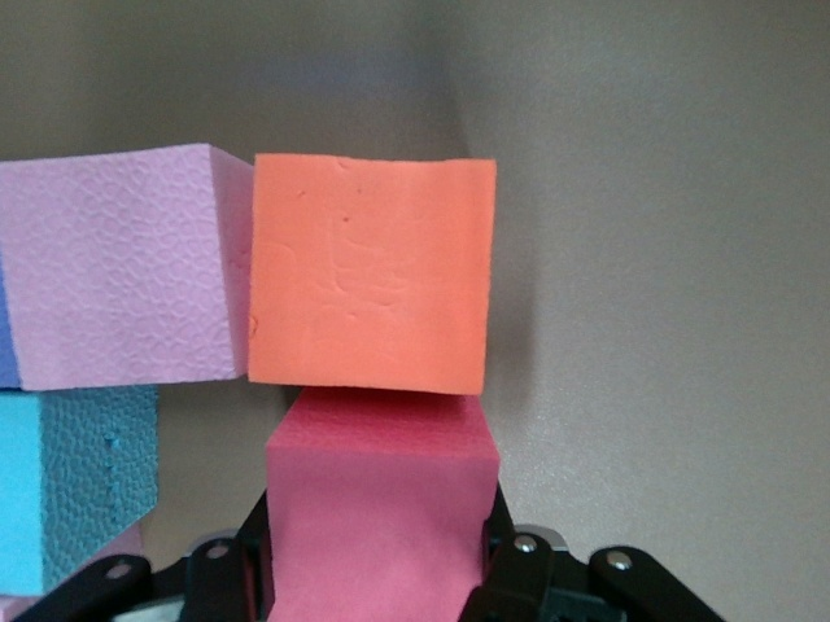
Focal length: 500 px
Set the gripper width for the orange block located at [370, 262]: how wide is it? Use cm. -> My estimate is 6.0 centimeters.
